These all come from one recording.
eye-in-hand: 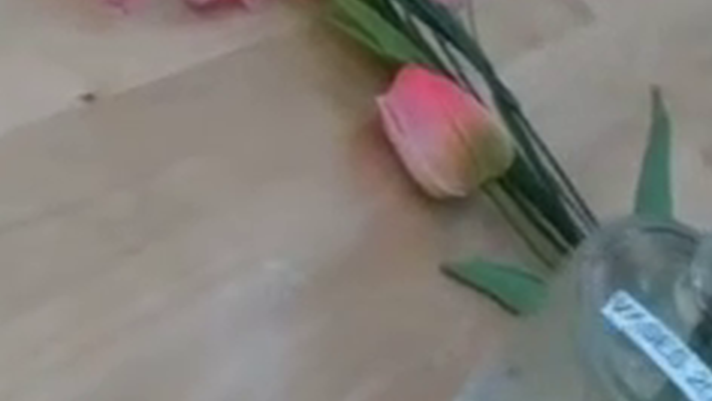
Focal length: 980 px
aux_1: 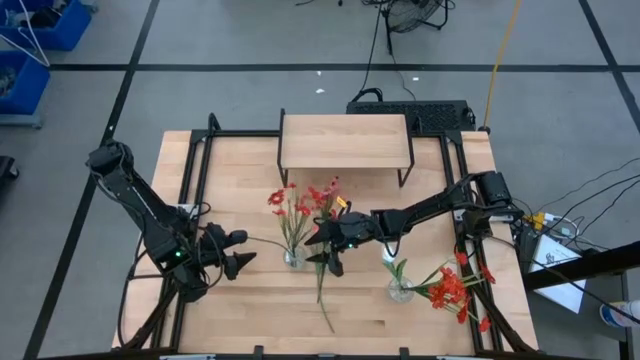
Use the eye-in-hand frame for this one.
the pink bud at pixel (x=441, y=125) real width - 4.4 centimeters
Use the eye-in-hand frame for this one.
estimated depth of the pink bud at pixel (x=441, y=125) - 31.3 centimeters
